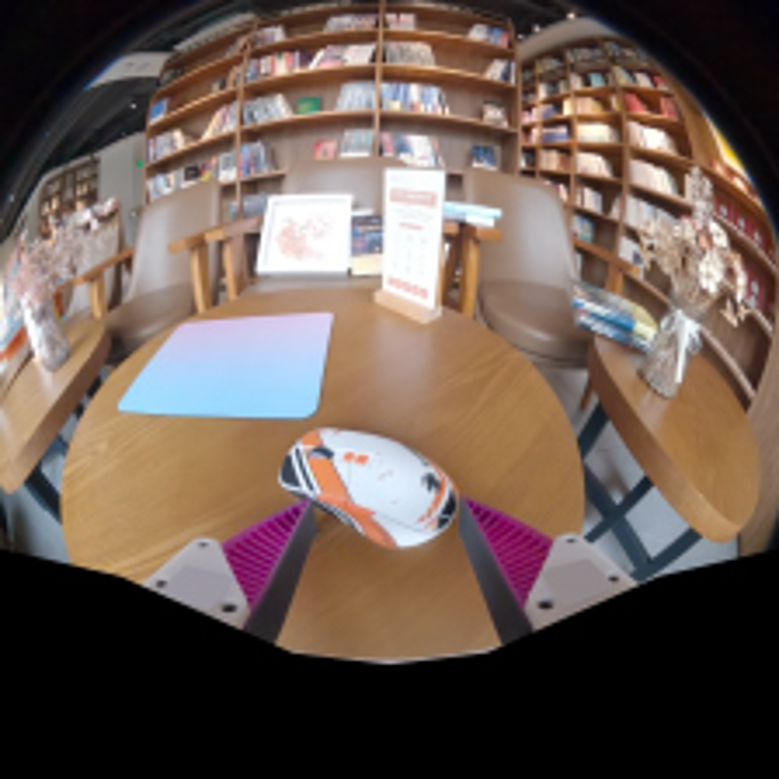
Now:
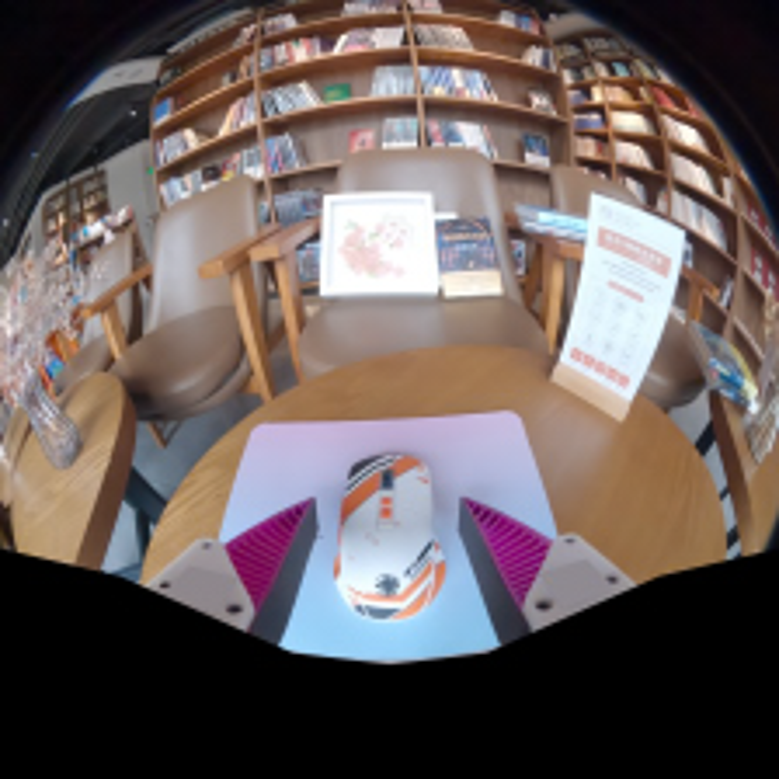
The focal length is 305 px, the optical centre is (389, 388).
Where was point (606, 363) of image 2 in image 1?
[409, 282]
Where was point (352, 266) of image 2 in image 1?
[284, 251]
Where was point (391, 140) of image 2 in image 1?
[347, 150]
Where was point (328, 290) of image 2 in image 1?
[264, 268]
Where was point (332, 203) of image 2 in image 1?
[274, 202]
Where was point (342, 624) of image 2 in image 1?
[184, 397]
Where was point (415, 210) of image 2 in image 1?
[337, 208]
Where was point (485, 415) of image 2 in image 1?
[311, 315]
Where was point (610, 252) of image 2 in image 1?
[398, 203]
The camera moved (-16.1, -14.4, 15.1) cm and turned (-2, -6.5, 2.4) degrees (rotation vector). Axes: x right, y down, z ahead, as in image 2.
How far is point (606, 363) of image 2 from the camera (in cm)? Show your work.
Match in image 1: (409, 282)
Lens distortion: too large to triangulate
Depth ≈ 26.2 cm
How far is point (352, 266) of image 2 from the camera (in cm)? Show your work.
Match in image 1: (284, 251)
Lens distortion: too large to triangulate
Depth ≈ 71.2 cm
